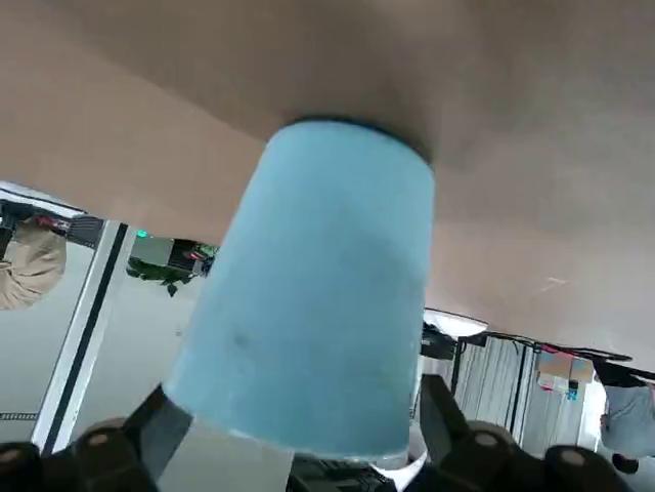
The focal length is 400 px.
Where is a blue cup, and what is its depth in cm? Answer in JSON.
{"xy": [297, 361], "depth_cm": 8.6}
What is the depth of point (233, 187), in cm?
21.1
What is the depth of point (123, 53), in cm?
10.1
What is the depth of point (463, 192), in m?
0.138
